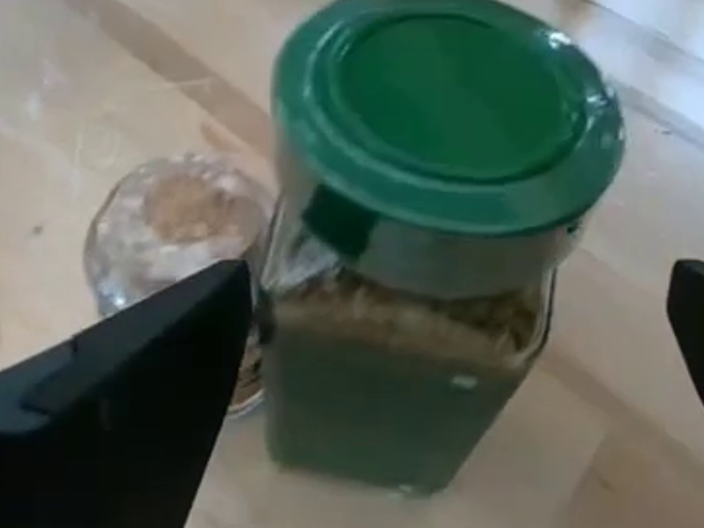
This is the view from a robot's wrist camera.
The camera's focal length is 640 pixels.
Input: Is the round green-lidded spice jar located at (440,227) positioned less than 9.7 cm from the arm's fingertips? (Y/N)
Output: Y.
